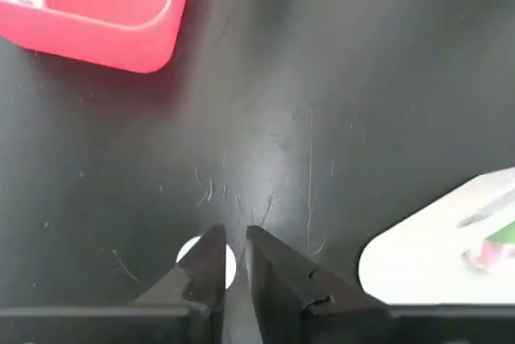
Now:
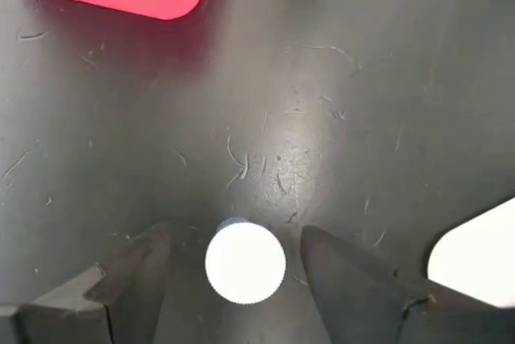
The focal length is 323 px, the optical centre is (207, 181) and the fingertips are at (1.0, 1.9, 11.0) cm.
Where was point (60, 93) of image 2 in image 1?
[53, 133]
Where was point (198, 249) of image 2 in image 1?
[172, 259]
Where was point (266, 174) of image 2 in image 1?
[228, 196]
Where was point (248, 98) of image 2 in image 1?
[212, 136]
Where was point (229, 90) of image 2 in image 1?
[197, 130]
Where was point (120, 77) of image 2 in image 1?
[105, 119]
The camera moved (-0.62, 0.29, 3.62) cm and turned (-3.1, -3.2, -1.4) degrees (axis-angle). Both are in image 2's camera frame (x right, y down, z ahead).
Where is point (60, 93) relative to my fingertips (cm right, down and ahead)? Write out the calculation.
In image 1: (53, 133)
Lens distortion: small
With the camera's turn undone = (53, 133) rotated by (3.1, 3.2, 1.4) degrees = (75, 113)
Shift in y = 113 − 93 = 20 px
Pixels from centre = 113 − 181 = -68 px
Depth = (focal length × move down − pixels from centre × move ahead) ÷ shift = (323 × 0.29 − (-68) × 3.62) ÷ 20 = (93.67 − (-246.16)) ÷ 20 = 339.83 ÷ 20 = 17.0 cm
Right of the camera = (x − centre x) × depth ÷ focal length = (60 − 207) × 17.0 ÷ 323 = -7.7 cm
Down from the camera = (y − centre y) × depth ÷ focal length = (93 − 181) × 17.0 ÷ 323 = -4.6 cm
Offset = (right, down, depth) − fingertips = (-7.7, -4.6, 17.0) − (1.0, 1.9, 11.0) = (-8.7, -6.5, 6.0) cm
If I closed now, would that point be between the fingertips? no
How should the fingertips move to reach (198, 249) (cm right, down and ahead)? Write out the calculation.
In image 1: (172, 259)
Lens distortion: small
With the camera's turn undone = (172, 259) rotated by (3.1, 3.2, 1.4) degrees = (189, 240)
Shift in x = 189 − 198 = -9 px, too small to triangulate
Depth by eye ≈ 16.8 cm
Right of the camera = (x − centre x) × depth ÷ focal length = (198 − 207) × 16.8 ÷ 323 = -0.5 cm
Down from the camera = (y − centre y) × depth ÷ focal length = (249 − 181) × 16.8 ÷ 323 = 3.5 cm
Offset = (right, down, depth) − fingertips = (-0.5, 3.5, 16.8) − (1.0, 1.9, 11.0) = (-1.5, 1.6, 5.8) cm
If I closed now, would that point be between the fingertips? no
